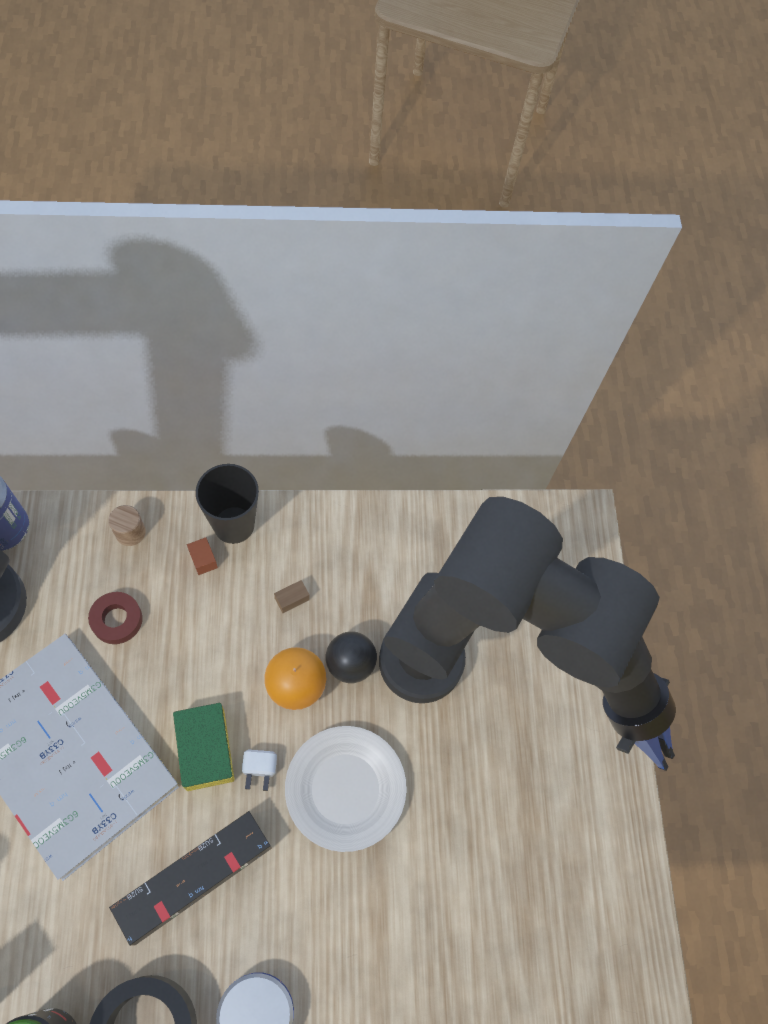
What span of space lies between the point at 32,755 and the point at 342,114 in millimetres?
2091

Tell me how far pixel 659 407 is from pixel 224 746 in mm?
1550

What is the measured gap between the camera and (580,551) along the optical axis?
4.300 feet

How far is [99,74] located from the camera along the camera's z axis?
2.619 m

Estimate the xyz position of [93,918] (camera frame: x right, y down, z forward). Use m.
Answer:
(-0.340, 0.476, 1.076)

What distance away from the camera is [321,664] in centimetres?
116.5

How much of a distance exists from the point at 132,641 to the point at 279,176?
168.9 centimetres

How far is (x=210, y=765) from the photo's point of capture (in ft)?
3.664

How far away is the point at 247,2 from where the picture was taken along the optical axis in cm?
278.2

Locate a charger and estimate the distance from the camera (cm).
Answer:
(259, 766), 113.4 cm

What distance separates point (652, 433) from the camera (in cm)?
224.8

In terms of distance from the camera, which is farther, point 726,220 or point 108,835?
point 726,220

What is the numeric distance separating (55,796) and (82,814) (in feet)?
0.132

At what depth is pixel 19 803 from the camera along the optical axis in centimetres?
109.9

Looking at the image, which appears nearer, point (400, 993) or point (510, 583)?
point (510, 583)

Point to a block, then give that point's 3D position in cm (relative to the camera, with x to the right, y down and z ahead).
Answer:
(291,596), at (-12.4, 11.3, 123.0)

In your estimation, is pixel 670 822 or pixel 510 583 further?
pixel 670 822

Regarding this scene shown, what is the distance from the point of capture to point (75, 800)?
1105mm

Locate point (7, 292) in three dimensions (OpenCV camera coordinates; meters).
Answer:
(-0.488, -0.285, 1.193)
